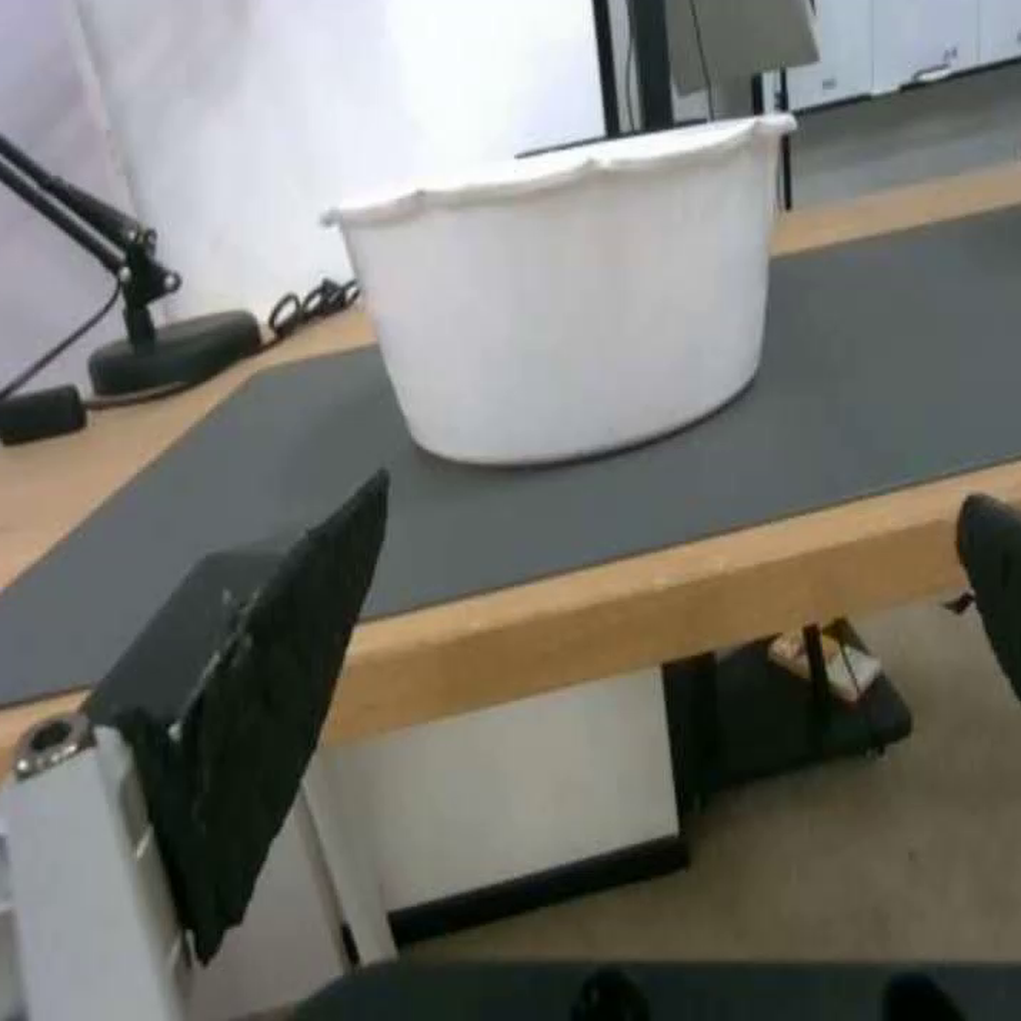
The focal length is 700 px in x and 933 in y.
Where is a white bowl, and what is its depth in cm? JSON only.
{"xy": [567, 297], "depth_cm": 27.6}
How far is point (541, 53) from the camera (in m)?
0.780
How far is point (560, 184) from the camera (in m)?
0.252
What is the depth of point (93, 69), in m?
0.713
